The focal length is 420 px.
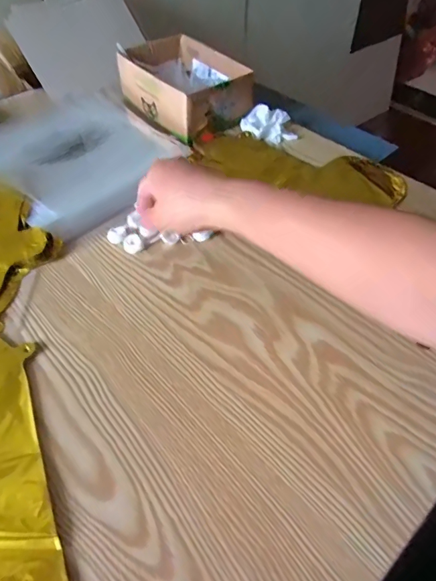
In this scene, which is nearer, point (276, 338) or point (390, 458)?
point (390, 458)

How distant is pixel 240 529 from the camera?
0.29 meters

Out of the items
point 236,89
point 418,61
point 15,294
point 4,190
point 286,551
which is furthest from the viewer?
point 418,61

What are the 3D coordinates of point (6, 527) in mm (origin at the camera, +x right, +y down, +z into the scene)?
(-148, 166, 291)

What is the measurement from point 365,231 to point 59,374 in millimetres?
282

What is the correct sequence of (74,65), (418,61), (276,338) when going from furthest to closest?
(418,61)
(74,65)
(276,338)

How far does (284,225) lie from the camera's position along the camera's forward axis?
311 millimetres

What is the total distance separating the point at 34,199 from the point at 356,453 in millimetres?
442

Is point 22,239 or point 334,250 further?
point 22,239

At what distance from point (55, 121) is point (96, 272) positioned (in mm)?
324

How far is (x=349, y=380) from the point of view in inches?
14.30

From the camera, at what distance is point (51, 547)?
0.927ft

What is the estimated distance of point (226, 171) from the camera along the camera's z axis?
573mm

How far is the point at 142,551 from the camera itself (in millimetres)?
283

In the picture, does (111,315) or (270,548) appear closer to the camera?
(270,548)

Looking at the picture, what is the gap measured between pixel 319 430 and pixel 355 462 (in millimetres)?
35

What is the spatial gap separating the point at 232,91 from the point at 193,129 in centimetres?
7.9

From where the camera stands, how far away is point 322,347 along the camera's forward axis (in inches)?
15.23

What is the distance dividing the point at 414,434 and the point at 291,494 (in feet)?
0.36

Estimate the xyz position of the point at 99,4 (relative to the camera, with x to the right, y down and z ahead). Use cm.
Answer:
(-19.9, -48.1, 70.9)

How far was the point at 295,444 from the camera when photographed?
329 millimetres

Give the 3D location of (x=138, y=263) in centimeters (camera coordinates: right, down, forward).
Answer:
(-8.7, -3.0, 46.3)

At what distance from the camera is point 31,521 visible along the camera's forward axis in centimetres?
29.3
